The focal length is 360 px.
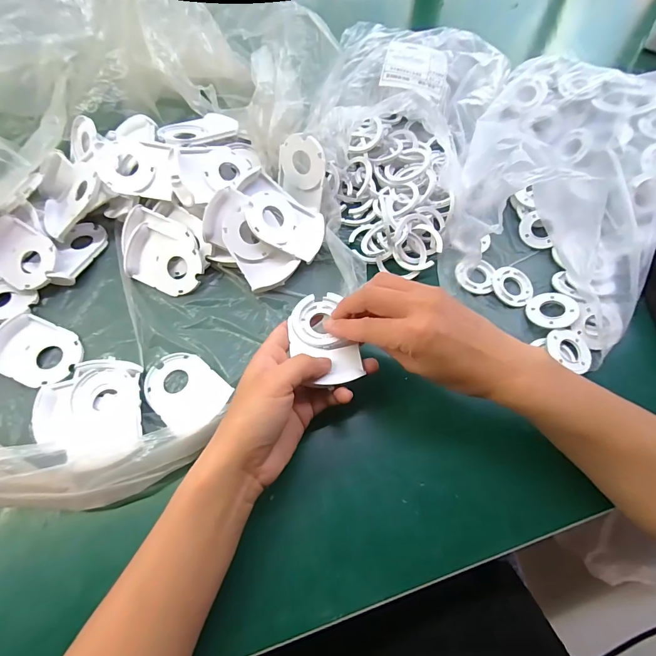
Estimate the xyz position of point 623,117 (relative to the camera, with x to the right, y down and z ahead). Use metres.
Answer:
(0.328, -0.233, 0.404)

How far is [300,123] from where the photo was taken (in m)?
0.42

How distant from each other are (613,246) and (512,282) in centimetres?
10.6

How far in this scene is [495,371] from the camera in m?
0.25

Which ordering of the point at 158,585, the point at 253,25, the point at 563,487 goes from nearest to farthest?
the point at 158,585, the point at 563,487, the point at 253,25

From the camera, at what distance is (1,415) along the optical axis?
316 millimetres

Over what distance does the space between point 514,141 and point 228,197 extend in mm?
283

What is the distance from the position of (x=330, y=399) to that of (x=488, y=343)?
125 millimetres

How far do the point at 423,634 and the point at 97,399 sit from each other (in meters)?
0.41

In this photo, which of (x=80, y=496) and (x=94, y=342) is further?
(x=94, y=342)

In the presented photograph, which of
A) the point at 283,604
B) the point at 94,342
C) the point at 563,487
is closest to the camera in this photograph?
the point at 283,604

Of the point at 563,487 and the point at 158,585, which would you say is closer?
the point at 158,585

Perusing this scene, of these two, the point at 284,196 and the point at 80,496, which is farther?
the point at 284,196

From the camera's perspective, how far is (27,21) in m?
0.41

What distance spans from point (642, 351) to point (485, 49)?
1.397 ft

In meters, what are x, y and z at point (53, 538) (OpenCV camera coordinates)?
(-0.210, 0.161, 0.279)

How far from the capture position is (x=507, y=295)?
37.1 cm

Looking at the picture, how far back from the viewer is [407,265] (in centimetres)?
38.3

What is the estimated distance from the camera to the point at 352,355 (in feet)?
0.97

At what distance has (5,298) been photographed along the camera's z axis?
36.9 centimetres

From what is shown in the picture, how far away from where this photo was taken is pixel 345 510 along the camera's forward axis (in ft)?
0.94

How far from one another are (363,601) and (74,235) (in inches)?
18.17

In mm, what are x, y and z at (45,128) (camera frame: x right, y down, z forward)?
(-305, -216, 393)
